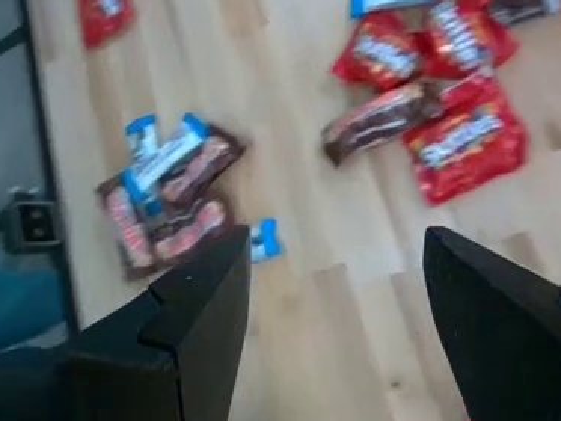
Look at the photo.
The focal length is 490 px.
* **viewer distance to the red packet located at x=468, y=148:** 13 inches
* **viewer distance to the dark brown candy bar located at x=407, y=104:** 14 inches
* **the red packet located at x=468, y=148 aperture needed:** 2 inches
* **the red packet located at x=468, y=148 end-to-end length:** 3 inches
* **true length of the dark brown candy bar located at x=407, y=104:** 4 inches
